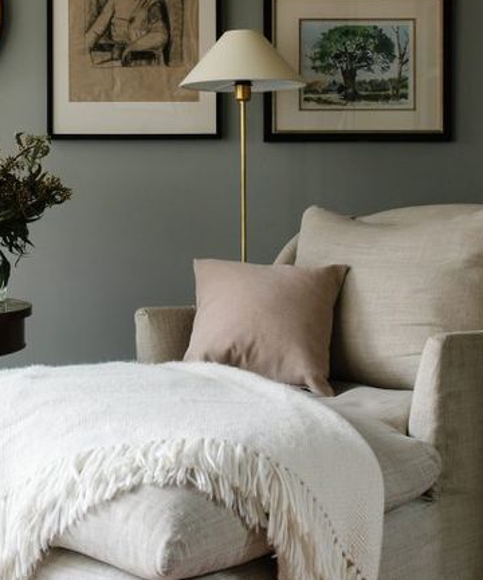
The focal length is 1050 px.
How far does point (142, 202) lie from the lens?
3.49 metres

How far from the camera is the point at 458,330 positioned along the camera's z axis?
2485 millimetres

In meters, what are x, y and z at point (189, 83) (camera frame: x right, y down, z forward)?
(-0.15, -0.61, 3.12)

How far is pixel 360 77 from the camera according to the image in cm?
352

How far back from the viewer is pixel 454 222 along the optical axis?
8.74 feet

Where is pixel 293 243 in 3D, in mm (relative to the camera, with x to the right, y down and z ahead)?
(146, -133, 3038)

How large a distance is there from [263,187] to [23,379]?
1.64 meters

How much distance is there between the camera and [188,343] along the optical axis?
2782 millimetres

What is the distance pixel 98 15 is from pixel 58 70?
0.22 meters

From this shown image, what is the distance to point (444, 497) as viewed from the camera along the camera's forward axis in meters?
2.13

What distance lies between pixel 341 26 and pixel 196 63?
495mm

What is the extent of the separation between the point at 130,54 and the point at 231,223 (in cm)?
65

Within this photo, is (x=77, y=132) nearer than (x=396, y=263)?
No

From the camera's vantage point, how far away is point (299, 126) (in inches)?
138

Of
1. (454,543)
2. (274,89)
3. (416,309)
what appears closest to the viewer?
(454,543)

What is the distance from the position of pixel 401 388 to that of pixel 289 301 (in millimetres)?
339

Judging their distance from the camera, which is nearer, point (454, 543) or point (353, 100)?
point (454, 543)

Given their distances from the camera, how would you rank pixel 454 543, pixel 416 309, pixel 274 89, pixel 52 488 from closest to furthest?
1. pixel 52 488
2. pixel 454 543
3. pixel 416 309
4. pixel 274 89

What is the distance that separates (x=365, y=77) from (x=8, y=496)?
2.26 m

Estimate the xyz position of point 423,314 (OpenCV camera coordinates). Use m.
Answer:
(0.43, 0.06, 2.54)

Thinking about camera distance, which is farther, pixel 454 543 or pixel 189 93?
pixel 189 93

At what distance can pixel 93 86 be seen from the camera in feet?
11.3

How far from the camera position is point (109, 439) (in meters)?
1.67
